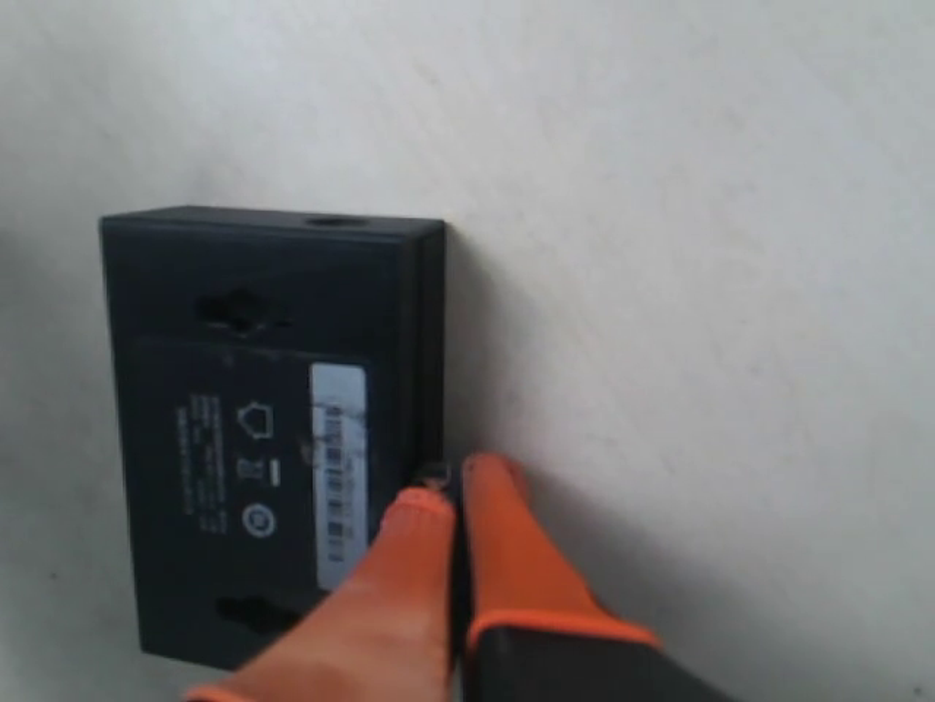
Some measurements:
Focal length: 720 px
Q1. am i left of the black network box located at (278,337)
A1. No

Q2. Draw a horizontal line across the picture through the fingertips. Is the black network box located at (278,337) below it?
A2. No

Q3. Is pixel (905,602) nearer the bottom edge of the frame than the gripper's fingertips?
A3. Yes

